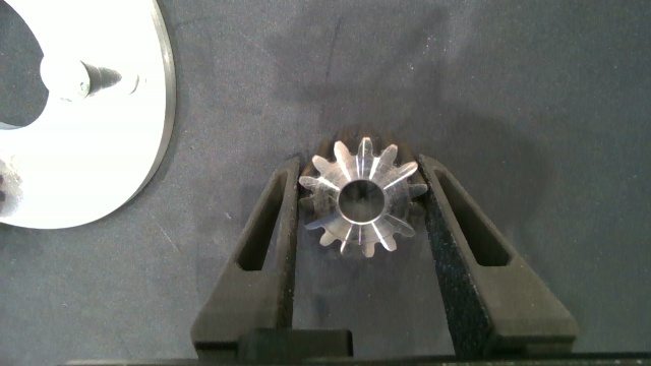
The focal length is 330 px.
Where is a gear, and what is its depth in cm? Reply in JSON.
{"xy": [376, 182], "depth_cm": 10.5}
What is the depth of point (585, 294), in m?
0.138
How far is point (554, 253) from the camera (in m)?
0.134
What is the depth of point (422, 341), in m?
0.156
